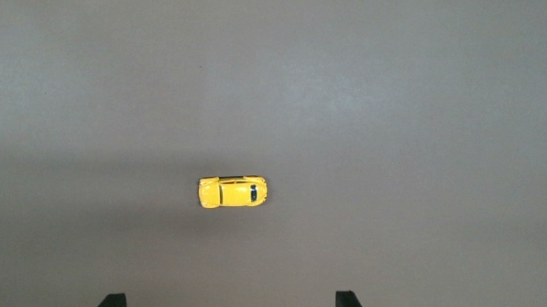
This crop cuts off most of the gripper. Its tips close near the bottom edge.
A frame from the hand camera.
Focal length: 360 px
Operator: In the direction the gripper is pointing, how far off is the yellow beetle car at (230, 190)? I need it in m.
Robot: 0.358 m ahead.
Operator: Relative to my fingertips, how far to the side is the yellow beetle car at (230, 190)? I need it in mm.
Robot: 23 mm to the left, roughly.
